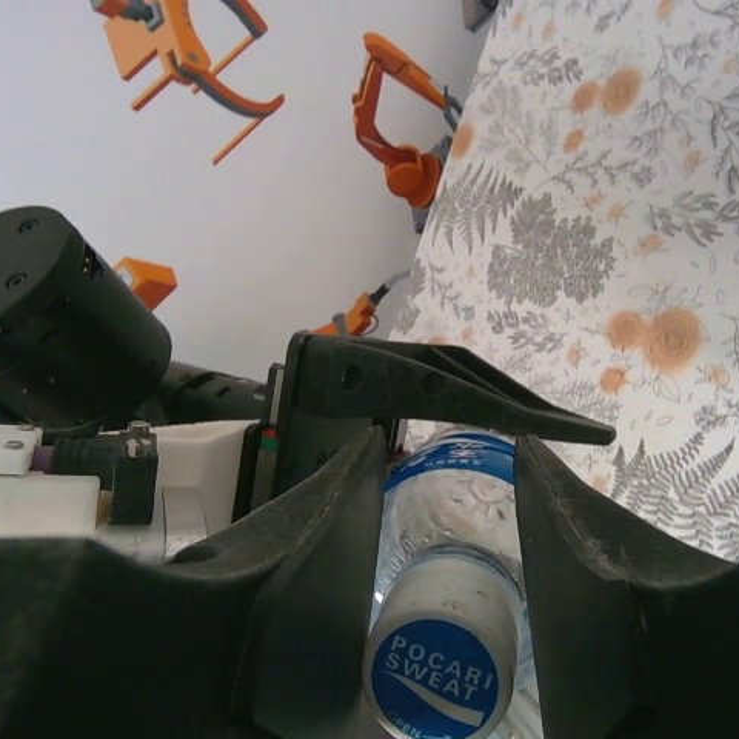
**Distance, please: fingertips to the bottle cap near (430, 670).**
About 5.3 cm straight-line.

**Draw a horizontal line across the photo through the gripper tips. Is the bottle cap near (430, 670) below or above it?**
The bottle cap near (430, 670) appears below the gripper tips in the photo.

